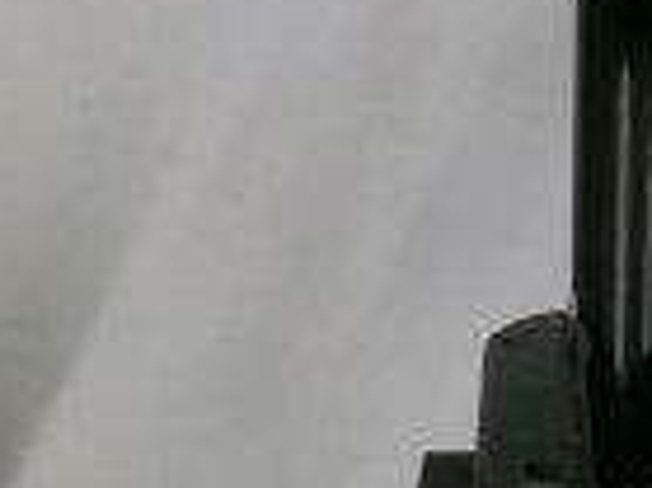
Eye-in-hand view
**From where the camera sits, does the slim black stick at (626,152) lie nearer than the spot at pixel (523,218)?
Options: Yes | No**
Yes

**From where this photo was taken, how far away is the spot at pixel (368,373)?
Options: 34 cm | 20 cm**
20 cm

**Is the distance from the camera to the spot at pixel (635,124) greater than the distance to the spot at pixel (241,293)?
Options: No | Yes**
No

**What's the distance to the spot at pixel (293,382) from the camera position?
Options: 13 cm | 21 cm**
21 cm

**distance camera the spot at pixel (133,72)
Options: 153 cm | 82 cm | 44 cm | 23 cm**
23 cm

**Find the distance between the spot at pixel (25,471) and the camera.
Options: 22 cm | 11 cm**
22 cm

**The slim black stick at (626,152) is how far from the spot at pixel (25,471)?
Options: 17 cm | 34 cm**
17 cm

